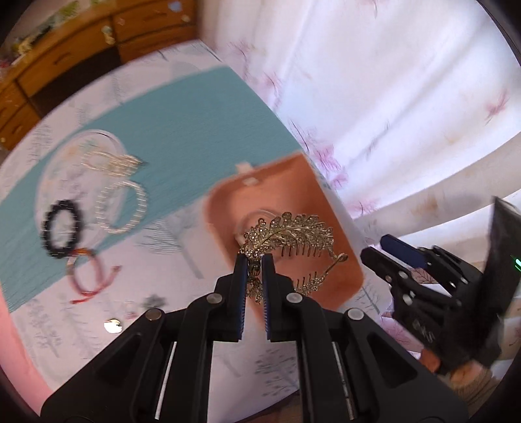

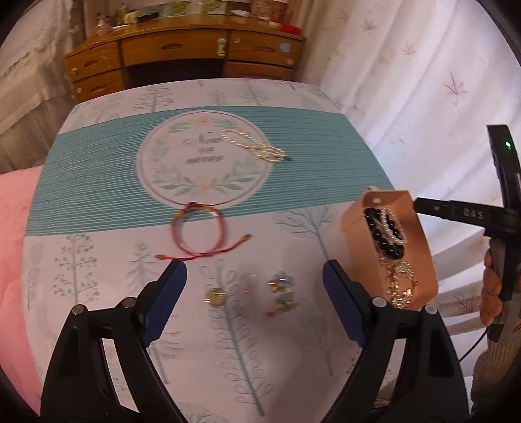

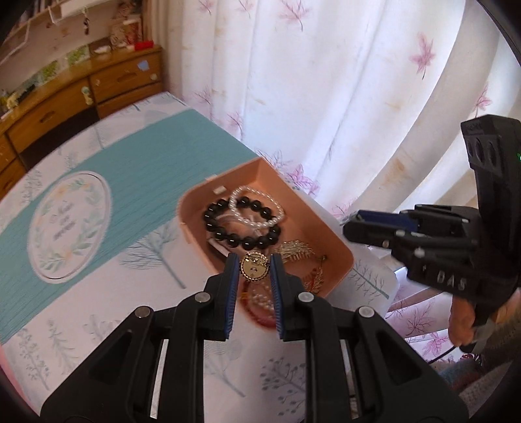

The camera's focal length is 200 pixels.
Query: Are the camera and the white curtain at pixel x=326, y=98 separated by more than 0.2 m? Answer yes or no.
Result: yes
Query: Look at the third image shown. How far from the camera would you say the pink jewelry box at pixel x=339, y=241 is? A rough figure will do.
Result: 0.21 m
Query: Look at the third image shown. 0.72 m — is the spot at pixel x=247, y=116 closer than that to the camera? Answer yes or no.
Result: yes
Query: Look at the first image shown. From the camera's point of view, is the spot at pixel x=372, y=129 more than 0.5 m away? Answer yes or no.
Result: no
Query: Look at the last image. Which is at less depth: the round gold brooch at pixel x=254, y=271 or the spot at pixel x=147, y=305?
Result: the round gold brooch at pixel x=254, y=271
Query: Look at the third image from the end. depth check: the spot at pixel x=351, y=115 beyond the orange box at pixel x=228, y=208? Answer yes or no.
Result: yes
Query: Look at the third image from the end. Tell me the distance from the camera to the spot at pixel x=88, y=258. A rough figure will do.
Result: 0.18 m
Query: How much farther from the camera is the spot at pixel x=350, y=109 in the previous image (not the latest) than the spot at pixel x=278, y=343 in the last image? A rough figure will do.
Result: 0.36 m
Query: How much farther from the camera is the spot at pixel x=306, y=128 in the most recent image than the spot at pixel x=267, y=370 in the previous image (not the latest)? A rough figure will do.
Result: 0.24 m
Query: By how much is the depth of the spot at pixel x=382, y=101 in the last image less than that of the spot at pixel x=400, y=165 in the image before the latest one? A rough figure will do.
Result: 0.18 m
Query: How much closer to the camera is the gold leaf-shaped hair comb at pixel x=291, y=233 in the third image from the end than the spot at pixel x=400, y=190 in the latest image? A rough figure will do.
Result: 0.09 m
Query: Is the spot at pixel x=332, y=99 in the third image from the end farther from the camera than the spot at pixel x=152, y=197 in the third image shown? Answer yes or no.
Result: yes
